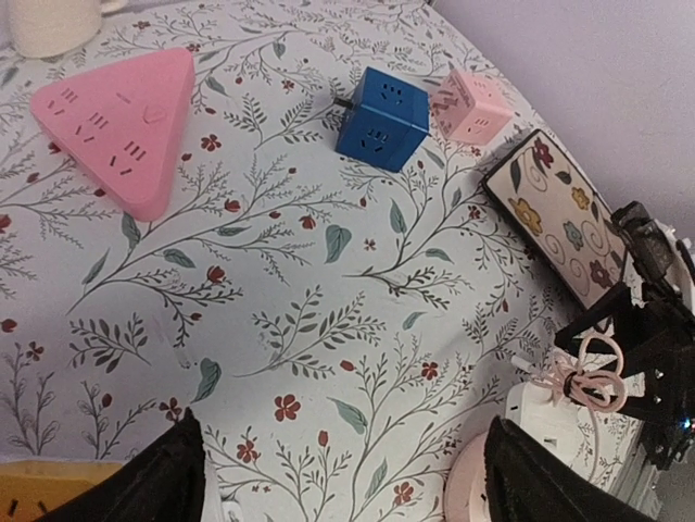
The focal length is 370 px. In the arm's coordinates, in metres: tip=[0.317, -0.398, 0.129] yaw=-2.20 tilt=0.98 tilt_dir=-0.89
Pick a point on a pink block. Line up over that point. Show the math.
Pink block: at (471, 111)
Where the gripper would land: (270, 438)
Gap right in the image ≈ 0.158 m
Gap up in the image ≈ 0.282 m
Image right, in the arm's axes = (cos(yaw), sin(yaw)) = (cos(-2.20), sin(-2.20)) = (-0.589, -0.808)
Image up, in the arm's axes = (-sin(yaw), cos(yaw)) = (0.808, -0.589)
Move = gap right * image right + gap up * image up = 0.158 * (-0.589, -0.808) + 0.282 * (0.808, -0.589) = (0.135, -0.294) m
New position = tip + move = (0.317, -0.398) + (0.135, -0.294) = (0.452, -0.692) m
Distance to move = sqrt(0.135^2 + (-0.294)^2) = 0.324 m
Lined up before the move (within 0.02 m)? 0.324 >= 0.02, so no
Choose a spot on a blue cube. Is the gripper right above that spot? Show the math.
Blue cube: at (384, 127)
Where the gripper would land: (270, 438)
Gap right in the image ≈ 0.059 m
Gap up in the image ≈ 0.218 m
Image right, in the arm's axes = (cos(yaw), sin(yaw)) = (cos(-2.20), sin(-2.20)) = (-0.589, -0.808)
Image up, in the arm's axes = (-sin(yaw), cos(yaw)) = (0.808, -0.589)
Move = gap right * image right + gap up * image up = 0.059 * (-0.589, -0.808) + 0.218 * (0.808, -0.589) = (0.141, -0.176) m
New position = tip + move = (0.317, -0.398) + (0.141, -0.176) = (0.458, -0.574) m
Distance to move = sqrt(0.141^2 + (-0.176)^2) = 0.226 m
Lined up (within 0.02 m)? 0.226 >= 0.02, so no
